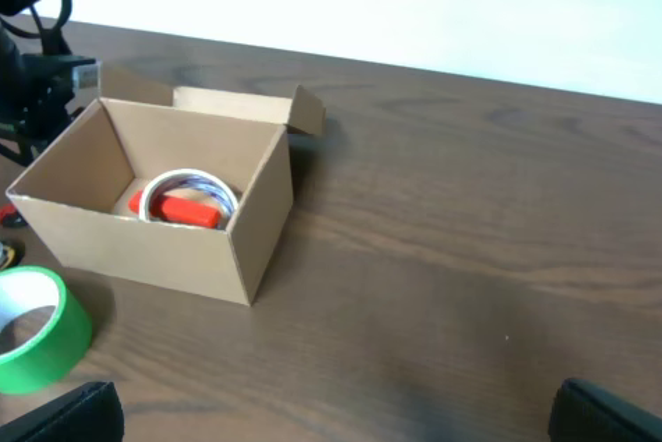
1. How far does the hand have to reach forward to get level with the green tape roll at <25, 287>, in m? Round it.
0.25 meters or so.
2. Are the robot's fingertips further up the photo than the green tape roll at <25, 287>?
No.
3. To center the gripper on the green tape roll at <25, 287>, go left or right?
Going by the photo, left.
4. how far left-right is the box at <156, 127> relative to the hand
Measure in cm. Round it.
18 centimeters to the left, approximately.
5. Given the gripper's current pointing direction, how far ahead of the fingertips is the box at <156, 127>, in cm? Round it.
Something like 38 centimeters.
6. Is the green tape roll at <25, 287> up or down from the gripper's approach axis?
Move the gripper down.
